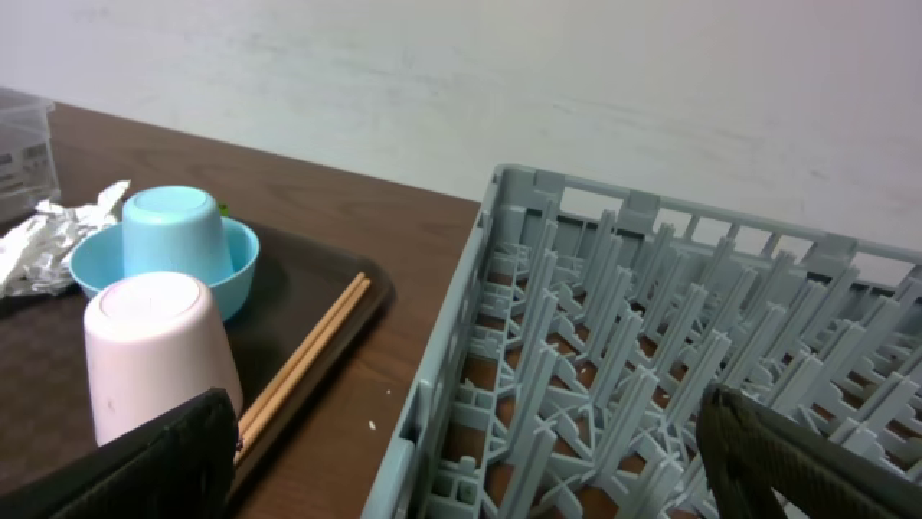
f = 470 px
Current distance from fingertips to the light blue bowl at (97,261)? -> 332mm.
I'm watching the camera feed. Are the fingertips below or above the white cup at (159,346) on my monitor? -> Below.
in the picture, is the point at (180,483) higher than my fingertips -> No.
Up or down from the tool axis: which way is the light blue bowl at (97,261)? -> Down.
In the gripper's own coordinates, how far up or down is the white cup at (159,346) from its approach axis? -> Down by 55mm.
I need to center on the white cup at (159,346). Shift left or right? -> Left.
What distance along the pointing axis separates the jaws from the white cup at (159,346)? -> 105mm.
